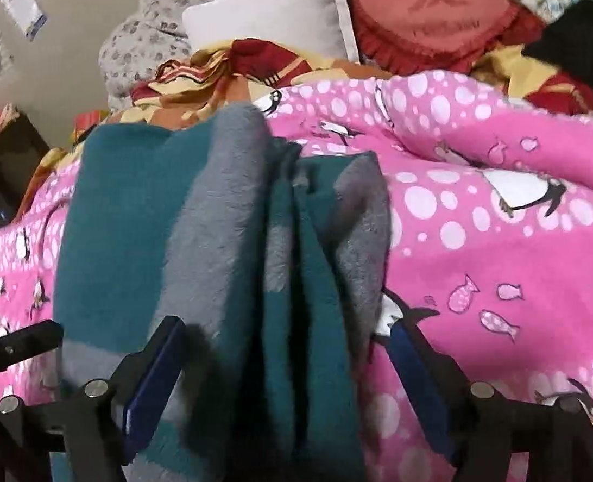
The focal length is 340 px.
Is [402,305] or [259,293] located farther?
[402,305]

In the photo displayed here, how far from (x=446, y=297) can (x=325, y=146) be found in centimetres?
19.7

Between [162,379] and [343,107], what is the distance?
0.350 m

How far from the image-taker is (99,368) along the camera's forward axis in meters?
0.144

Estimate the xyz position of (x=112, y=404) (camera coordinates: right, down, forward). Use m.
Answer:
(-0.045, 0.040, 0.065)

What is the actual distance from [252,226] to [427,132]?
0.189 m

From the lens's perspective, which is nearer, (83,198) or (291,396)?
(291,396)

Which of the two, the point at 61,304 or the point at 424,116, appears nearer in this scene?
the point at 61,304

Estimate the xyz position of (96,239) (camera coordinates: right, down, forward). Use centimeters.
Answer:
(-11.8, 0.0, 17.2)

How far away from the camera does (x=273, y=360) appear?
0.125m

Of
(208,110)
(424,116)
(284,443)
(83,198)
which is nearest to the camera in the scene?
(284,443)

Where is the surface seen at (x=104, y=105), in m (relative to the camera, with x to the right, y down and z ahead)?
(-0.884, -0.623, 1.262)

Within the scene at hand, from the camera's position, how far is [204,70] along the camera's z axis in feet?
1.865

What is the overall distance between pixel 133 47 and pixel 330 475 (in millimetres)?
1030

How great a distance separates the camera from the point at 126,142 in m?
0.204

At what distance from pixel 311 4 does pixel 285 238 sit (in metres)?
0.633

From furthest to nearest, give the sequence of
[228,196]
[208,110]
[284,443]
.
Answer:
1. [208,110]
2. [228,196]
3. [284,443]

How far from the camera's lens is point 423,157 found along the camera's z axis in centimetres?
28.6

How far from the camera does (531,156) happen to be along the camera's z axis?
0.178 metres

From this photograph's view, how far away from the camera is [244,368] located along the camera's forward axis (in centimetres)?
12.2

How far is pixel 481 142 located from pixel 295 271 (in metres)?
0.172

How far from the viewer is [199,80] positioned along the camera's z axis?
0.589 metres

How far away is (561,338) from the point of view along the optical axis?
0.404ft
